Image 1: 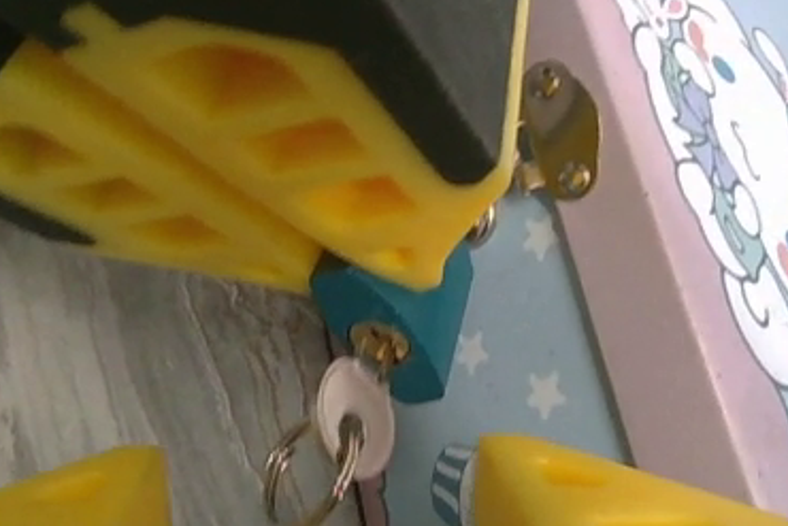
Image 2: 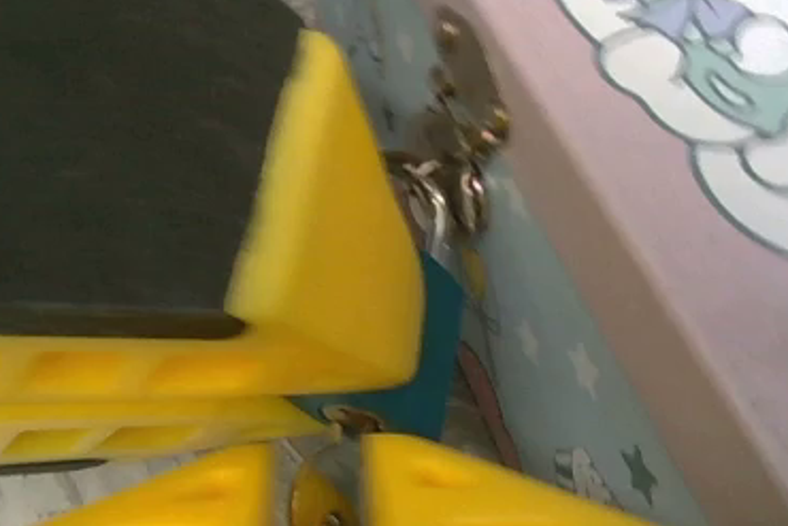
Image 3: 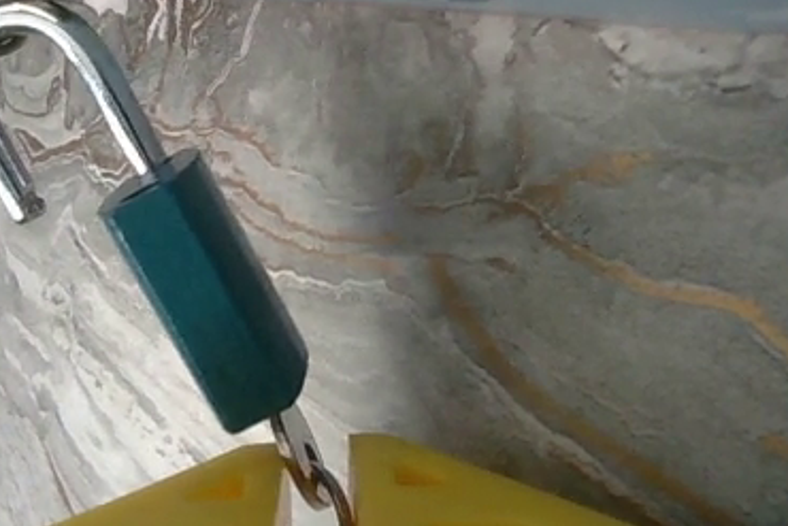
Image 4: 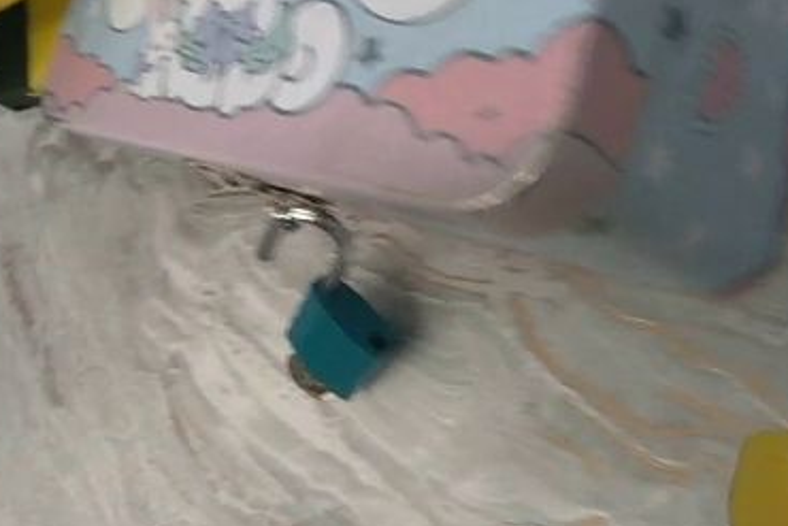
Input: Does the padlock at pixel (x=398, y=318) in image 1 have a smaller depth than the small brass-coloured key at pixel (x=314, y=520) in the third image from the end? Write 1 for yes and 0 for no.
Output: 1
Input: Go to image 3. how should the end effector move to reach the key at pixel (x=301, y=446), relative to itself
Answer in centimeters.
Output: 0.2 centimeters to the left, 0.6 centimeters up, 0.1 centimeters back
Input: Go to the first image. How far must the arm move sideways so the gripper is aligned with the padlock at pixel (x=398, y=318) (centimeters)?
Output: 1.1 centimeters to the right
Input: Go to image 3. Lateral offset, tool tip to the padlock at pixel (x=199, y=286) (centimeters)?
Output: 1.2 centimeters to the left
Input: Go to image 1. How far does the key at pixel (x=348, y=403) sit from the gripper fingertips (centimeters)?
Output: 3.3 centimeters
